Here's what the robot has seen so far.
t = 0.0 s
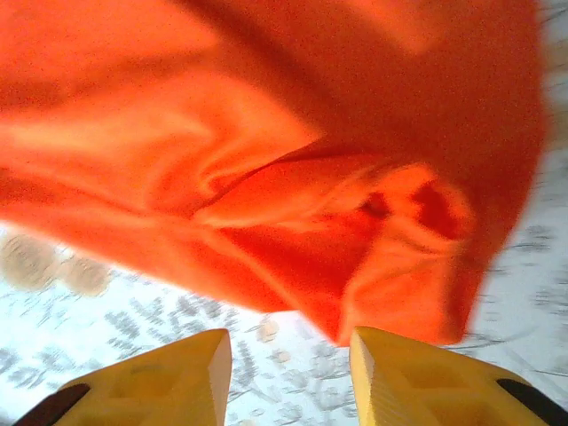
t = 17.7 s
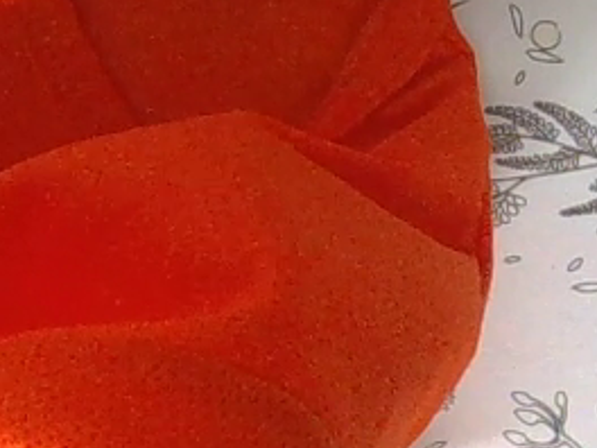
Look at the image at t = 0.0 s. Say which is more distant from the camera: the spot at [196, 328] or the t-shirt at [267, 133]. the spot at [196, 328]
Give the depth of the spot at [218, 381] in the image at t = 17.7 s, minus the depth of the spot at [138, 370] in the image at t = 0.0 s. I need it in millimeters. 44 mm
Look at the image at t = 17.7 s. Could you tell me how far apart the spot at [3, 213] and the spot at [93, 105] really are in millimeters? 38 mm
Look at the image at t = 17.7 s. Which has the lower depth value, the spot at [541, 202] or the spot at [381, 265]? the spot at [381, 265]
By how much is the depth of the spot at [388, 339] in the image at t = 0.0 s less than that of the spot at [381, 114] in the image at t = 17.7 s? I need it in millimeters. 108 mm
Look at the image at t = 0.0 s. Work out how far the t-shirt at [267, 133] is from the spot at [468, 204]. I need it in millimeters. 117 mm
